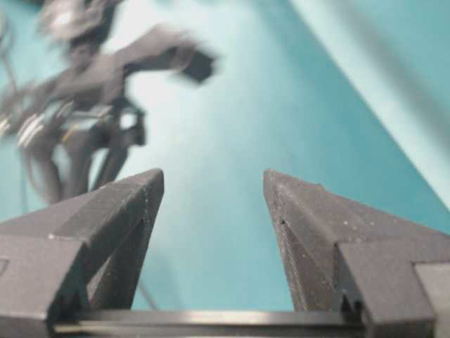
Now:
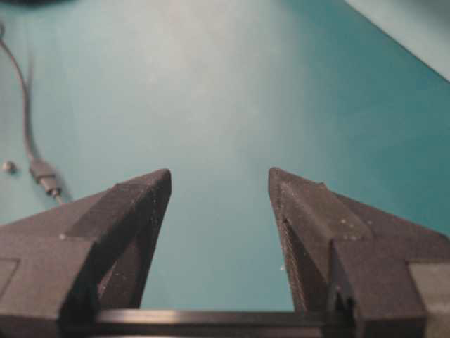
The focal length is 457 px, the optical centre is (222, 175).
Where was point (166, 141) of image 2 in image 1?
[198, 228]
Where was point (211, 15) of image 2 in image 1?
[228, 74]
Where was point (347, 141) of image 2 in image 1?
hidden
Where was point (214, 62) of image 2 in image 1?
[235, 135]
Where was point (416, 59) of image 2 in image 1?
[406, 161]
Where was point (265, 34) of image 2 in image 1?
[279, 108]
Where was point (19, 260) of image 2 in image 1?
on the gripper
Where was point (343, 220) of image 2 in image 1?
on the gripper
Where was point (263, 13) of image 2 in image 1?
[276, 81]
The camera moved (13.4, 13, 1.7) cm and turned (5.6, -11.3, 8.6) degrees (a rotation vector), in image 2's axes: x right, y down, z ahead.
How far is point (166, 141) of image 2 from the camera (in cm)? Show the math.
Same point in image 1: (198, 228)
Lens distortion: small
With the camera's turn undone = (198, 228) rotated by (-5.6, 11.3, -8.6) degrees = (301, 271)
Parallax in x = 301 - 166 = 135 px
Pixels from centre = 301 - 222 = 79 px
Depth = (focal length · move right - pixels from centre · move ahead) / parallax = (457 · 13.4 - 79 · 1.7) / 135 = (6123.8 - 134.3) / 135 = 5989.5 / 135 = 44.4 cm
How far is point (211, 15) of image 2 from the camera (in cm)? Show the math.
Same point in image 1: (228, 74)
Lens distortion: small
With the camera's turn undone = (228, 74) rotated by (-5.6, 11.3, -8.6) degrees = (306, 112)
Parallax in y = 112 - 15 = 97 px
Pixels from centre = 112 - 175 = -63 px
Depth = (focal length · move down - pixels from centre · move ahead) / parallax = (457 · 13 - (-63) · 1.7) / 97 = (5941 - (-107.1)) / 97 = 6048.1 / 97 = 62.4 cm
